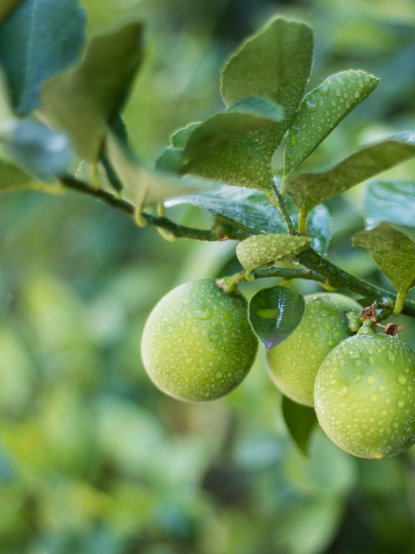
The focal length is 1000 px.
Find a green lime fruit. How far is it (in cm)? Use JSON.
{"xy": [199, 342], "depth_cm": 38.5}
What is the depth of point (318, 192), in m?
0.340
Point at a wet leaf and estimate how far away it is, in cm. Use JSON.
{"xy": [271, 72], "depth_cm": 34.4}
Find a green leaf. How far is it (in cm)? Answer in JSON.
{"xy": [94, 88], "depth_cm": 29.5}
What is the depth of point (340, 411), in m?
0.357
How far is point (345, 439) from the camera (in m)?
0.360
